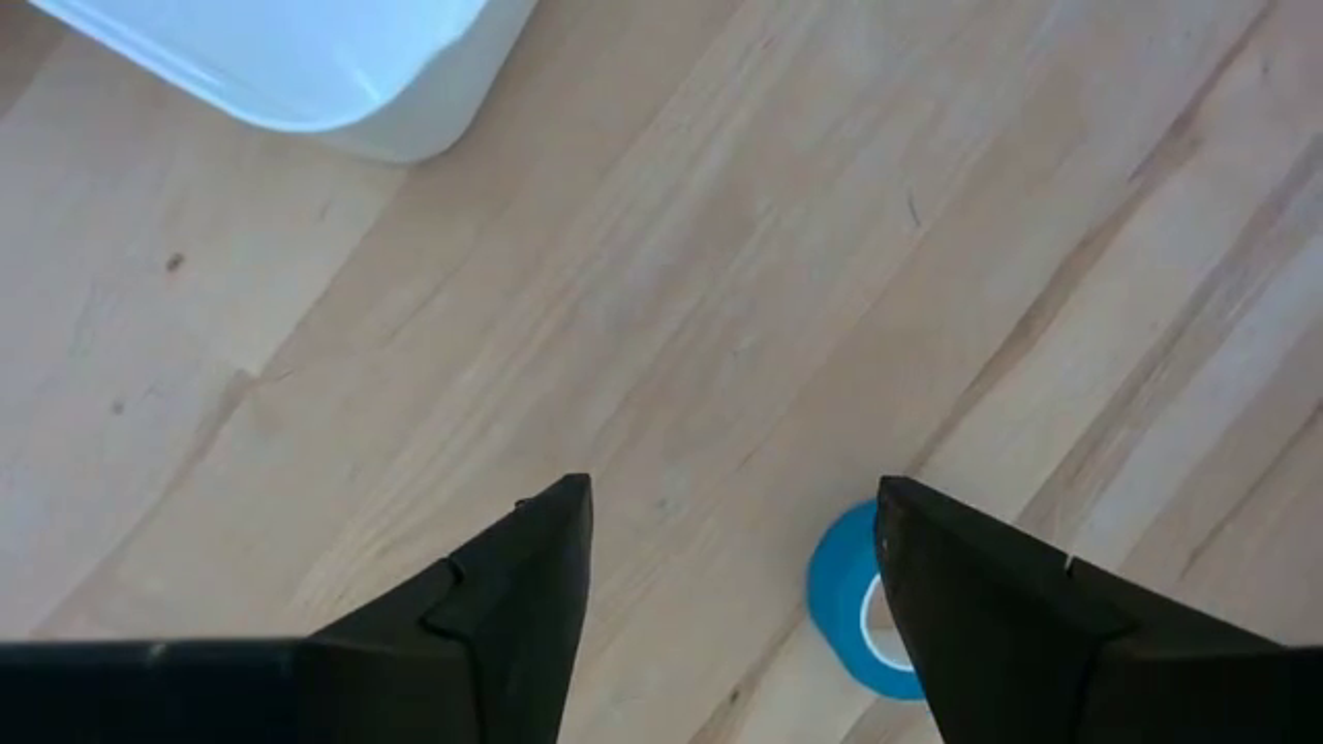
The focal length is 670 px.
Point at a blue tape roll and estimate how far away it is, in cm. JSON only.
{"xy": [842, 565], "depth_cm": 21.6}
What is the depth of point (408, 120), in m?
0.147
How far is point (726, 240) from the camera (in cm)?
21.5
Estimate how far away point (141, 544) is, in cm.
20.4
